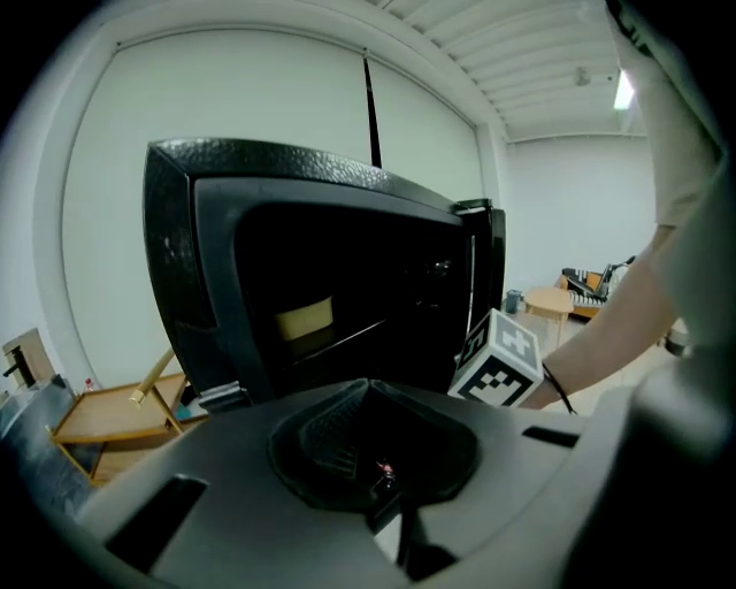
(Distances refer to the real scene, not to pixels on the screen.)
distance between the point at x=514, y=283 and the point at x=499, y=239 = 3.14 m
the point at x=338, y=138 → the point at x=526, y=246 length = 3.09 m
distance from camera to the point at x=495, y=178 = 1.66 m
